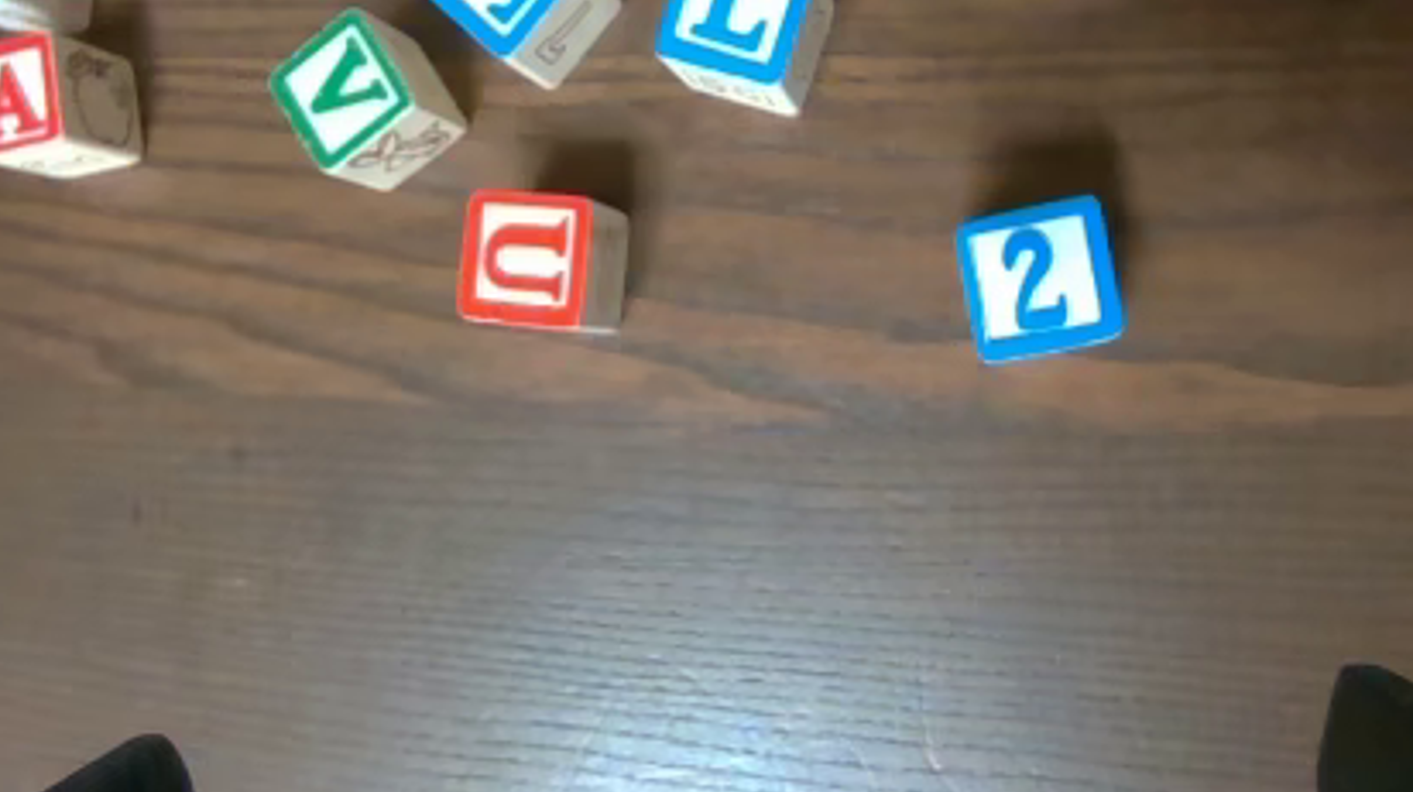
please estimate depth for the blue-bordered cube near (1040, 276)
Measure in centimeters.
22.9 cm
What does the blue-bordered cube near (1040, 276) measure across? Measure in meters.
0.029 m
